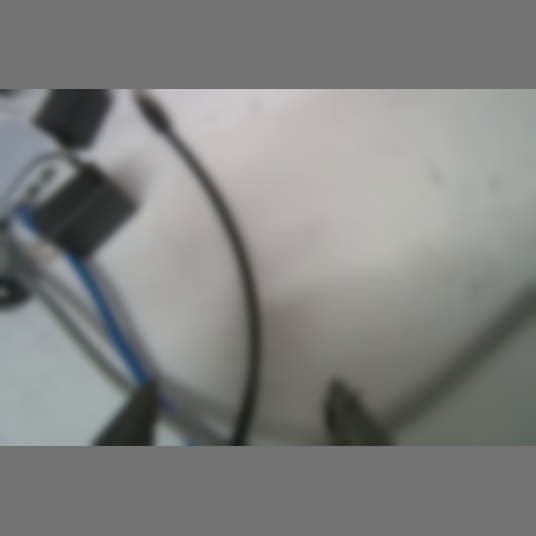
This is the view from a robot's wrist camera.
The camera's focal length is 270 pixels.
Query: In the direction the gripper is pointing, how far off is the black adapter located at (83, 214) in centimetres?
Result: 8.5 cm
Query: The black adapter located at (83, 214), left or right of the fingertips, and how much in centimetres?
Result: 9.1 cm to the left
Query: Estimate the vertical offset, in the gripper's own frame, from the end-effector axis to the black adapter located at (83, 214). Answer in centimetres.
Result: 3.1 cm up
